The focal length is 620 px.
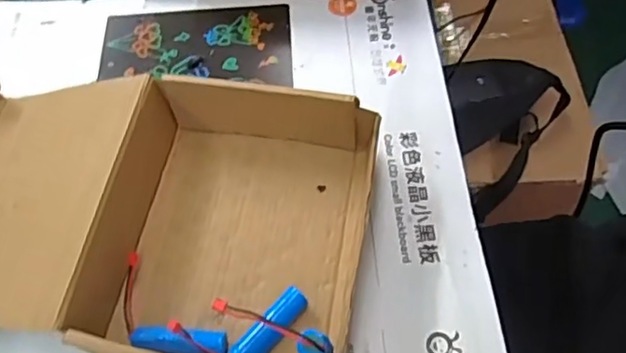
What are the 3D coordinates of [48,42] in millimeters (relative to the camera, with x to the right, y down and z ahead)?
(-207, -106, 480)

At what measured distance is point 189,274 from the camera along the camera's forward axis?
382 millimetres

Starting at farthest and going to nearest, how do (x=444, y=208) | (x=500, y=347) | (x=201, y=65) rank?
(x=201, y=65) > (x=444, y=208) > (x=500, y=347)

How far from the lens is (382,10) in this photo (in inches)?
18.67

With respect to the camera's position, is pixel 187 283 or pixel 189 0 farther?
pixel 189 0

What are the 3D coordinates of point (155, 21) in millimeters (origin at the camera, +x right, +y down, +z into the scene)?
(-125, -124, 481)

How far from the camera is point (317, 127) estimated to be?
0.404 m

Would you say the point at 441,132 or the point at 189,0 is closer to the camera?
the point at 441,132

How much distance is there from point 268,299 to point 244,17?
22.2 centimetres

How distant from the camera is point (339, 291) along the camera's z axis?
372mm

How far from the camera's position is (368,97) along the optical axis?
43.8cm

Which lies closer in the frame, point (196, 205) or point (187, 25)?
point (196, 205)

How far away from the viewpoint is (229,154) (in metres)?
0.420

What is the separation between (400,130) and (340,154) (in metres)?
0.046

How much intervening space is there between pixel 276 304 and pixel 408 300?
0.250 ft

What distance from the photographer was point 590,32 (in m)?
1.330

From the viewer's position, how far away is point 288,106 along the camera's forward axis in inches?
15.40

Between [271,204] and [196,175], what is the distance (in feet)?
0.184

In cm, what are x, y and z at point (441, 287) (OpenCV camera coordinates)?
(7.6, 6.3, 37.1)

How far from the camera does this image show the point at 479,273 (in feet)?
1.229

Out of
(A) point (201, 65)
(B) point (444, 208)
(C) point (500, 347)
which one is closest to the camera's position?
(C) point (500, 347)

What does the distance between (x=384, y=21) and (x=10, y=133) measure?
0.913ft

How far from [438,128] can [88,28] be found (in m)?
0.284
